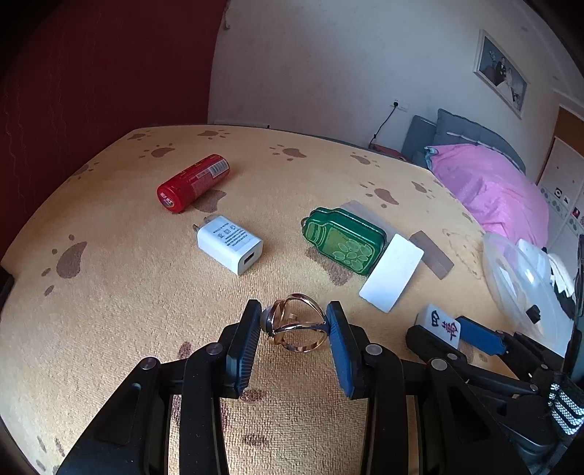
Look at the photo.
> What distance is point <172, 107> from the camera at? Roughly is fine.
71 cm
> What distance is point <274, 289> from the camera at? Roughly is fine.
16 cm
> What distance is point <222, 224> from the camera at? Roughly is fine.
17 cm
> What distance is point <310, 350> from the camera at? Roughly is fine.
12 cm
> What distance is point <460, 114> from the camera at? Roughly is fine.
134 cm
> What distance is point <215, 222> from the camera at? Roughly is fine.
17 cm
